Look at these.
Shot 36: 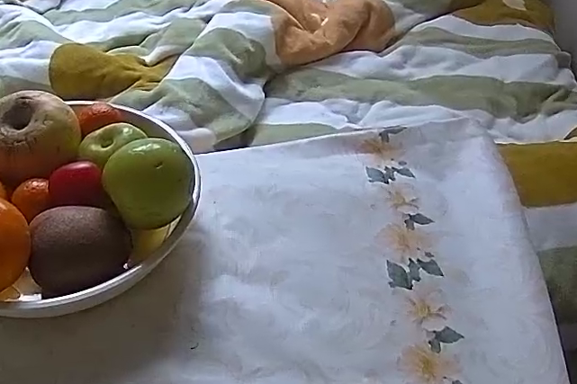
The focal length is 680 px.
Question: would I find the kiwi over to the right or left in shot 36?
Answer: left

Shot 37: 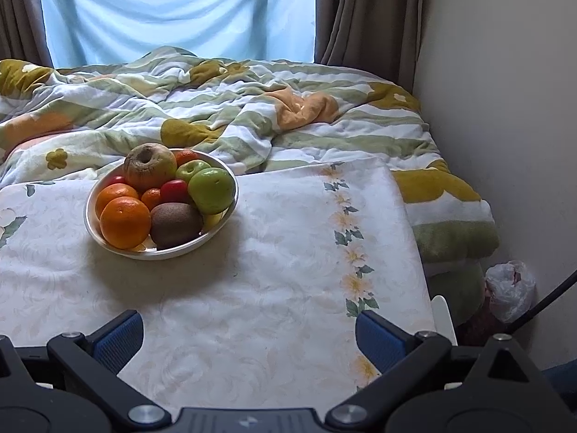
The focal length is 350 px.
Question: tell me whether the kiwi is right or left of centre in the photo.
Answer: left

